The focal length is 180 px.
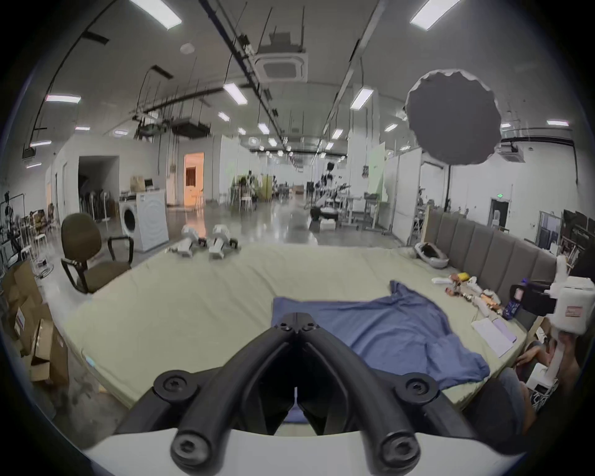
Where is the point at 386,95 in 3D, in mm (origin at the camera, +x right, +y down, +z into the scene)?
(3411, -5510, 4703)

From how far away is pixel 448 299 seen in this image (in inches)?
23.04

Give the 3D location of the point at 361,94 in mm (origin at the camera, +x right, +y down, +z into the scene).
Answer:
(1592, -3566, 3212)

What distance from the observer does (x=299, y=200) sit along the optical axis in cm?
701.7

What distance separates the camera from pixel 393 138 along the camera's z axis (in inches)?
228.71

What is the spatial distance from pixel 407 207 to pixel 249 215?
4042 mm

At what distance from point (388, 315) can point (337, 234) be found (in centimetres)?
297.6

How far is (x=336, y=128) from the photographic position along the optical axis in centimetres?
628.4

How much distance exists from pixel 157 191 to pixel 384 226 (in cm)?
462.4

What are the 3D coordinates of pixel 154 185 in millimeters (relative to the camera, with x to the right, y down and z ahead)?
(-5810, -2168, 5391)

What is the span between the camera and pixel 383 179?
3.673m

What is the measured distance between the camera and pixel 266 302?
59.2 centimetres

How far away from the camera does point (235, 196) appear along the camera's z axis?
6.357 metres

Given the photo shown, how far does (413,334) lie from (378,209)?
434.5 centimetres

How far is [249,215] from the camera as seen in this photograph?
495.6cm

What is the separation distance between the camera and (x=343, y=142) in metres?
6.843

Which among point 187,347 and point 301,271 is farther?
point 301,271

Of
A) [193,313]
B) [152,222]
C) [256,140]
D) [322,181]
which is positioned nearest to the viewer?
[193,313]

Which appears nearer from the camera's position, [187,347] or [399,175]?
[187,347]

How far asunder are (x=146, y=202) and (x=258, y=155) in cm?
590.5

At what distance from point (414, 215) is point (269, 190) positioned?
569.2 centimetres

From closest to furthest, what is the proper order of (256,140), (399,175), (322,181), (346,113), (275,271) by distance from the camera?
(275,271) → (399,175) → (322,181) → (346,113) → (256,140)

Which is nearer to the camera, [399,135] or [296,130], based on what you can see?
[399,135]
